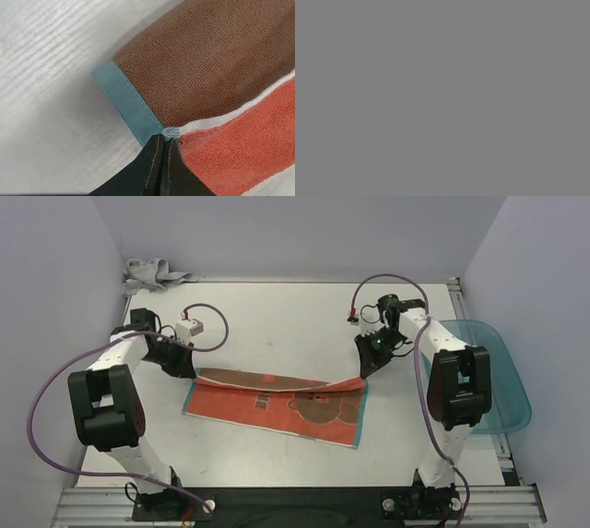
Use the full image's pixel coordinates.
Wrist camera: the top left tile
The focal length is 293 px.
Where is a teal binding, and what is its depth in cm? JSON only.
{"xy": [127, 103], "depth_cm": 17.5}
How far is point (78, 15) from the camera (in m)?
0.178
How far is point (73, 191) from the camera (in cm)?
20.7
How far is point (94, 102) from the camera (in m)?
0.194
